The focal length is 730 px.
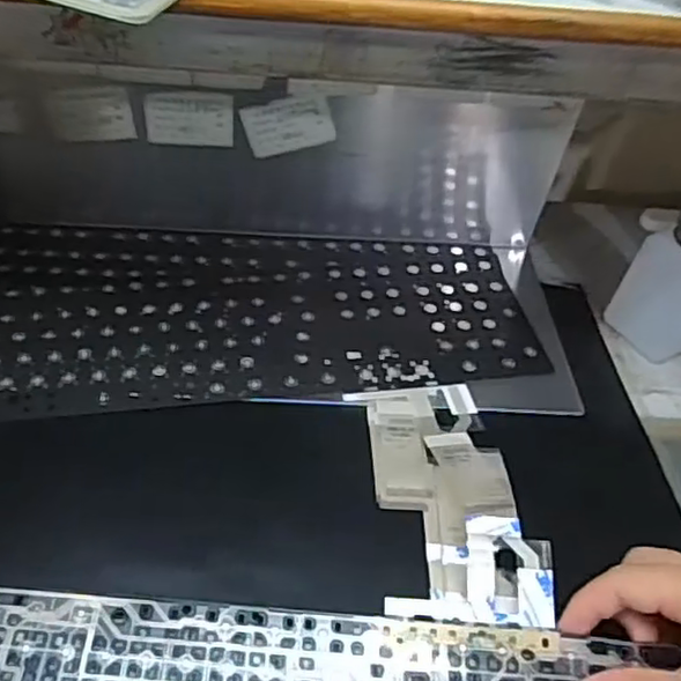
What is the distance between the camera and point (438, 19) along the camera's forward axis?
11.30 inches

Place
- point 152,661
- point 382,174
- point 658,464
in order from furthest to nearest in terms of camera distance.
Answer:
point 382,174 → point 658,464 → point 152,661

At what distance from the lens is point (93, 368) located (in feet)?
1.506

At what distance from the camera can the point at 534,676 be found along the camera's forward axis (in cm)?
35.3

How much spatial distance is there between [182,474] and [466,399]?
18.6cm

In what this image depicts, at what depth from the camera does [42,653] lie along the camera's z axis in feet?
1.086

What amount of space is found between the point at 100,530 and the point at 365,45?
28.3 cm

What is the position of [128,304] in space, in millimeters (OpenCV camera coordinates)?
(-149, -25, 503)

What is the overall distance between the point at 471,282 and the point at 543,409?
0.123 meters

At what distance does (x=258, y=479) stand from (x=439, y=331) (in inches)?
6.88

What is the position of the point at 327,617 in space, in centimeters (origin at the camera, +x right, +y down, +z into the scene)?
(-0.7, 13.7, 35.8)

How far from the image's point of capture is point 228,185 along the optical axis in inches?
24.63

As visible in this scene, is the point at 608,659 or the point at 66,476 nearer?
the point at 608,659

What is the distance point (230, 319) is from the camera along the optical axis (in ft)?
1.642

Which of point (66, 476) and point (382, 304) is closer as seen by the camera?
point (66, 476)

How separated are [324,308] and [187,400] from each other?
125 millimetres

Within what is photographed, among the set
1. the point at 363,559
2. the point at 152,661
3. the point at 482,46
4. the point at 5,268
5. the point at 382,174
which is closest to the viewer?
the point at 482,46

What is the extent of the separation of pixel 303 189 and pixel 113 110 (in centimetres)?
18.3

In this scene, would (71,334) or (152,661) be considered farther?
(71,334)

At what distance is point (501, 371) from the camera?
0.497 meters

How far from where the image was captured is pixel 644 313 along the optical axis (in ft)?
1.726

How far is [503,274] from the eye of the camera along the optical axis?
57.2 cm

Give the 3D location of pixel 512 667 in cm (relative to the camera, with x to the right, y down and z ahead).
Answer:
(8.2, 15.7, 35.5)
